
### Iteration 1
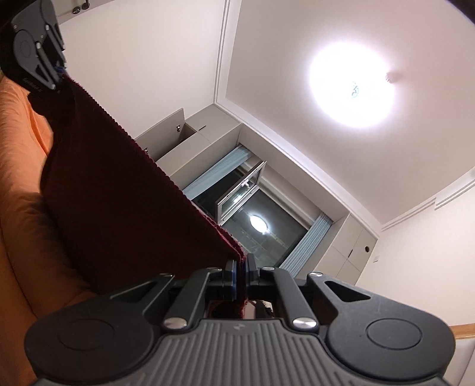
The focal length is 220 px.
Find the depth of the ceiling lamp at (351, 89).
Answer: That's 1.71 m.
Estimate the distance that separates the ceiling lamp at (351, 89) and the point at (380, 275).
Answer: Around 1.87 m, point to point.
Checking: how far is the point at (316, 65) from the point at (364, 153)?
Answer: About 1.10 m.

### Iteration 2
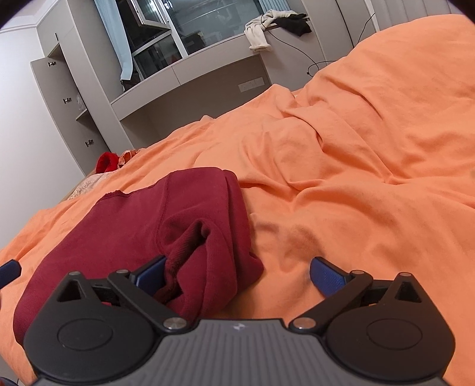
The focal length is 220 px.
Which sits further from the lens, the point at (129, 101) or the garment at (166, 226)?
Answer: It would be the point at (129, 101).
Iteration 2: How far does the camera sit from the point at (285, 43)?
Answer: Its depth is about 1.27 m.
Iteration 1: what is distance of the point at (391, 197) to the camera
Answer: Approximately 2.23 m.
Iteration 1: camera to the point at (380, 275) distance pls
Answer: Looks like 1.86 m.
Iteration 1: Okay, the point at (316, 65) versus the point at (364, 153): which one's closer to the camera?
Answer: The point at (316, 65), by the look of it.
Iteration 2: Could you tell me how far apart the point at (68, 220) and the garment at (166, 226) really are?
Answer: Straight line: 0.57 m.
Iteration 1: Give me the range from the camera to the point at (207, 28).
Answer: 1.75 m from the camera.
